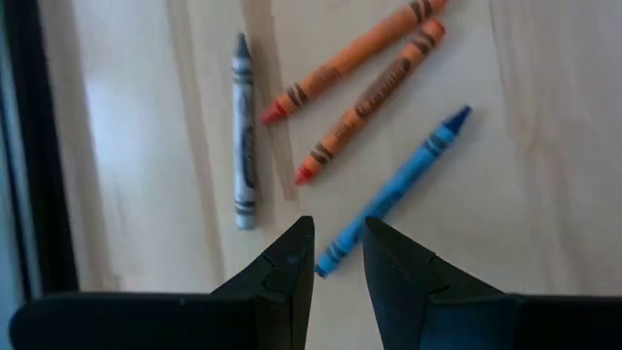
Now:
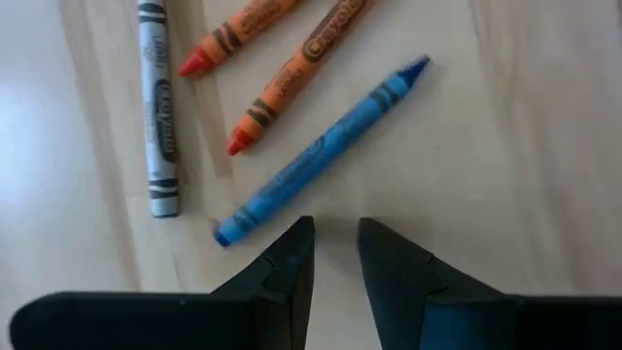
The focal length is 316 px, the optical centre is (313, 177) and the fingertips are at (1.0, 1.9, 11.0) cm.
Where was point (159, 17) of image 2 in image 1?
[248, 78]
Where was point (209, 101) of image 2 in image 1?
[282, 143]
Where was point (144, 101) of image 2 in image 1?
[234, 143]
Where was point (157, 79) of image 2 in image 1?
[245, 126]
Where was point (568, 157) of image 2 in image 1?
[582, 198]
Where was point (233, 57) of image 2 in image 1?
[302, 109]
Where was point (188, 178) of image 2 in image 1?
[263, 200]
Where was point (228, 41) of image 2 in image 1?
[298, 97]
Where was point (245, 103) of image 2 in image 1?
[309, 145]
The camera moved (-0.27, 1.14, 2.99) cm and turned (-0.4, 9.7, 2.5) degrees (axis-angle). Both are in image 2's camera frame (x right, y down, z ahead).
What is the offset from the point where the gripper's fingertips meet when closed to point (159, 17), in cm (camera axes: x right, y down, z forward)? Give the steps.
Match in image 1: (248, 78)
Lens distortion: small
With the camera's turn undone = (248, 78) rotated by (0.4, -9.7, -2.5) degrees = (185, 75)
Parallax in y = 75 − 17 = 58 px
Pixels from centre = 75 − 177 = -102 px
Depth = (focal length × move down − pixels from centre × move ahead) / parallax = (316 × 1.14 − (-102) × 2.99) / 58 = (360.24 − (-304.98)) / 58 = 665.22 / 58 = 11.5 cm
Right of the camera = (x − centre x) × depth / focal length = (159 − 313) × 11.5 / 316 = -5.6 cm
Down from the camera = (y − centre y) × depth / focal length = (17 − 177) × 11.5 / 316 = -5.8 cm
Offset = (right, down, depth) − fingertips = (-5.6, -5.8, 11.5) − (1.0, 1.9, 11.0) = (-6.6, -7.7, 0.5) cm
Between the fingers? no
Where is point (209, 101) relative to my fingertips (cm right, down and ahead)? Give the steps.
Match in image 1: (282, 143)
Lens distortion: small
With the camera's turn undone = (282, 143) rotated by (0.4, -9.7, -2.5) degrees = (225, 142)
Parallax in y = 142 − 101 = 41 px
Pixels from centre = 142 − 177 = -35 px
Depth = (focal length × move down − pixels from centre × move ahead) / parallax = (316 × 1.14 − (-35) × 2.99) / 41 = (360.24 − (-104.65)) / 41 = 464.89 / 41 = 11.3 cm
Right of the camera = (x − centre x) × depth / focal length = (209 − 313) × 11.3 / 316 = -3.7 cm
Down from the camera = (y − centre y) × depth / focal length = (101 − 177) × 11.3 / 316 = -2.7 cm
Offset = (right, down, depth) − fingertips = (-3.7, -2.7, 11.3) − (1.0, 1.9, 11.0) = (-4.7, -4.6, 0.3) cm
Between the fingers? no
